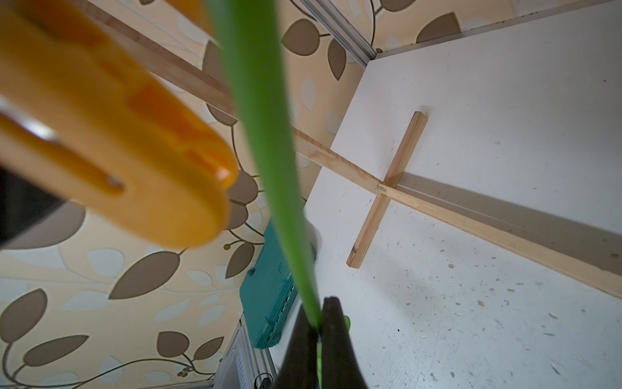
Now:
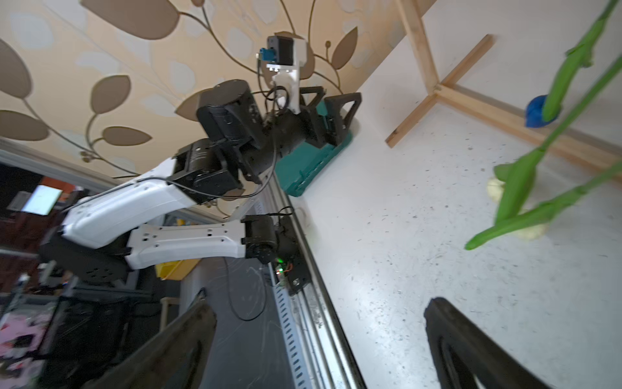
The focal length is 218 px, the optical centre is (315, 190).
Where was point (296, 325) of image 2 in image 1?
out of view
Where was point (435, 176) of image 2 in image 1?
[421, 314]
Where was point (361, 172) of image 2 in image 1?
hidden
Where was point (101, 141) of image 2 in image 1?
[24, 369]
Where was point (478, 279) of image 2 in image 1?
out of view
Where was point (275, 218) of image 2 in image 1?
[257, 380]
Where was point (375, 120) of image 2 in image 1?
[333, 230]
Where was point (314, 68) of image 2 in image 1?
[257, 187]
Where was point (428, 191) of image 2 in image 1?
[419, 342]
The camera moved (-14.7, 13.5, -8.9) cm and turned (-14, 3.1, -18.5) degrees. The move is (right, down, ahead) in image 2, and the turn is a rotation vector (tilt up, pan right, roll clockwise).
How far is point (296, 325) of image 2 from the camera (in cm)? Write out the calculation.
In image 1: out of view, so can't triangulate
Estimated depth ≈ 48.0 cm
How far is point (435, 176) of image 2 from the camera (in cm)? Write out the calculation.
In image 1: (421, 314)
Lens distortion: small, but non-square pixels can throw off triangulation
Estimated depth ≈ 40.8 cm
